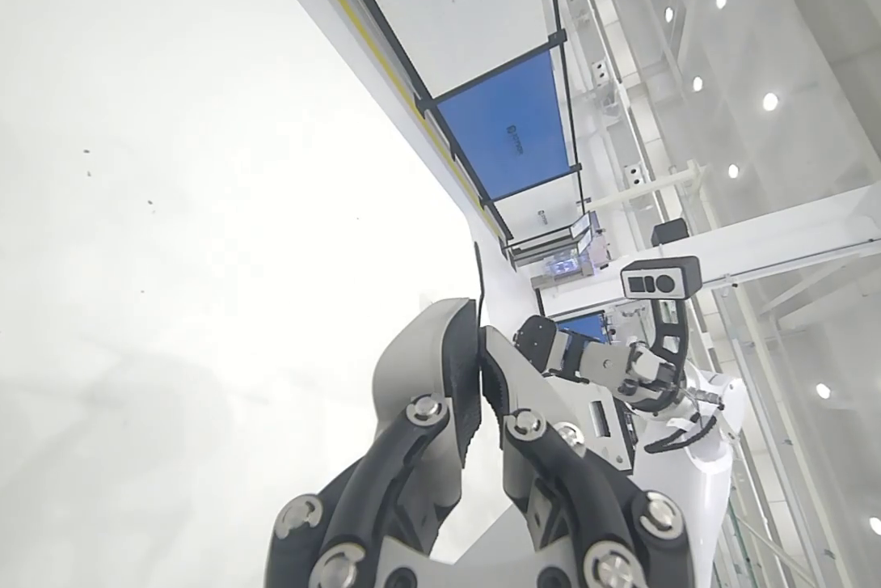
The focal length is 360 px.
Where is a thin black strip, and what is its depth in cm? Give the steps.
Pixel: (557, 37)
Opposite edges: (430, 106), (565, 34)
Span in pixels = sqrt((565 - 430)**2 + (106 - 34)**2) = 153 px
True span ~ 79.4 cm
Depth = focal length * true span / span in pixels = 360 * 79.4 / 153 = 186.8 cm
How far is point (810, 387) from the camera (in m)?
3.522
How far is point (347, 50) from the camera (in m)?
1.541
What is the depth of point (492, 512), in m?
0.504
